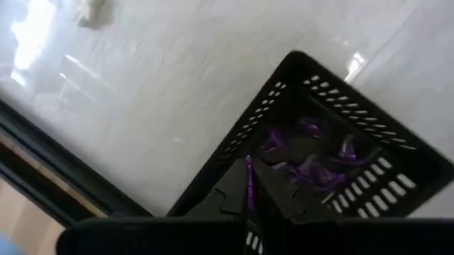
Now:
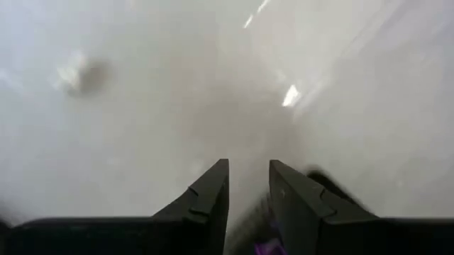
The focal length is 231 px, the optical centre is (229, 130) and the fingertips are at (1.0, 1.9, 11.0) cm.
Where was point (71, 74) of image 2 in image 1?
[86, 8]
